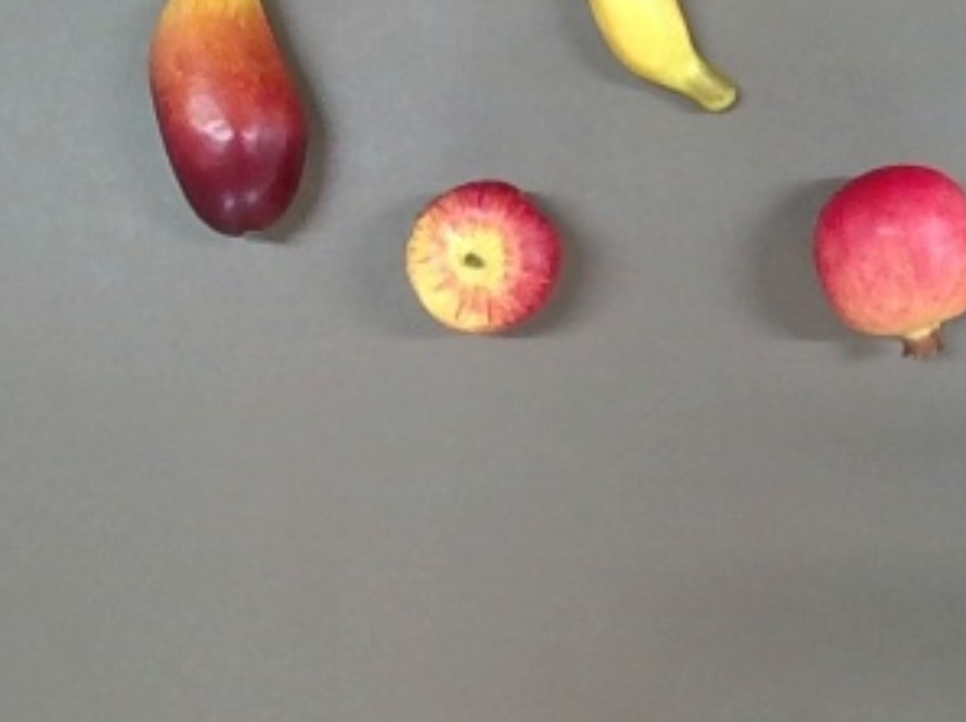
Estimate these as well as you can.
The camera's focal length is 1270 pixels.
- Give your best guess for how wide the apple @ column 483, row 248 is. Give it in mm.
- 67 mm
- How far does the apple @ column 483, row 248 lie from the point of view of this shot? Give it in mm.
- 566 mm
